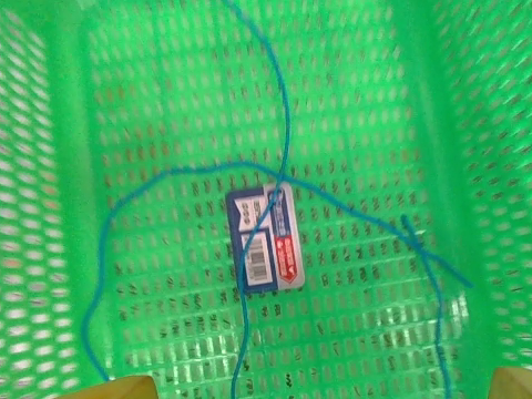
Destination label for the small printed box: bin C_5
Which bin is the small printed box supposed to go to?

It should go to bin C_5.

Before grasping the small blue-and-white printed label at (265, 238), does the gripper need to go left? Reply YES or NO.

YES.

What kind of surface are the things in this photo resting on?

They are resting on the bottom of a green plastic basket with many small holes.

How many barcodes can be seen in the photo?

There is one barcode visible.

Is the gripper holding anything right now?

No, the gripper doesn't appear to be holding anything; only its yellowish tips show at the bottom corners.

